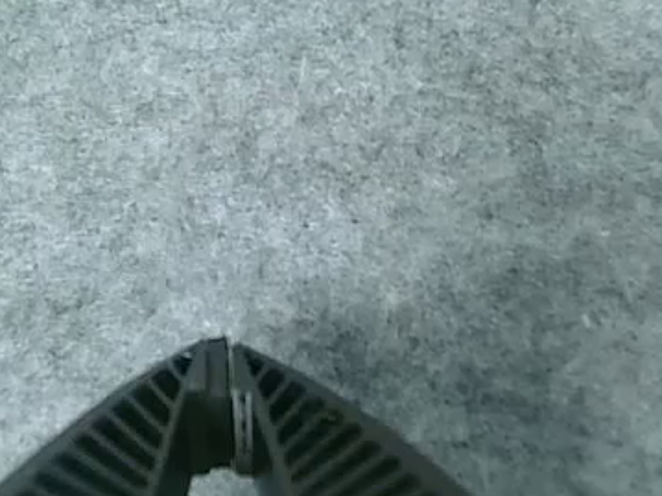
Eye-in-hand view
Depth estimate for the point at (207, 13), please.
The range from the camera to the point at (207, 13) is 0.188 meters.
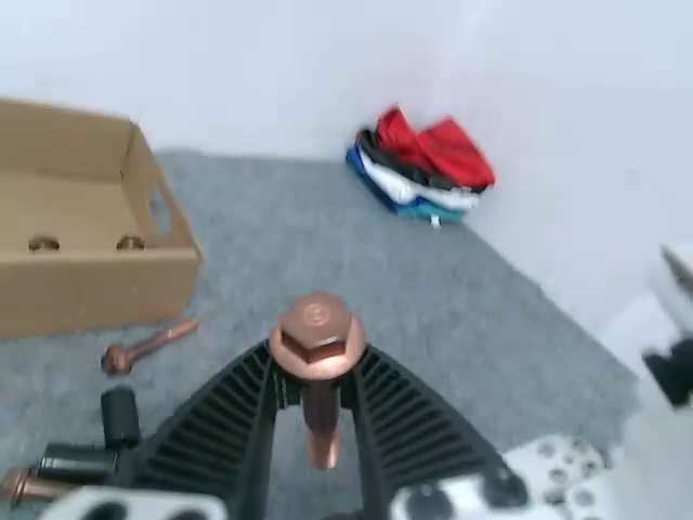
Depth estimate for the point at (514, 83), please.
The range from the camera to the point at (514, 83) is 0.642 meters.
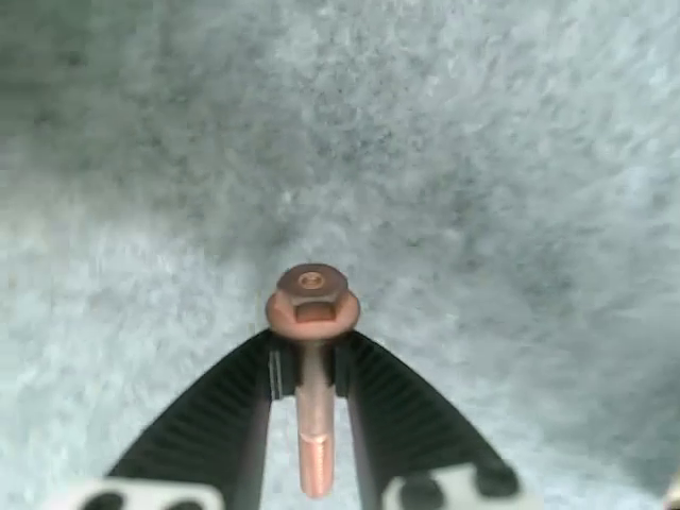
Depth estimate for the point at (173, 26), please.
The range from the camera to the point at (173, 26) is 0.102 meters.
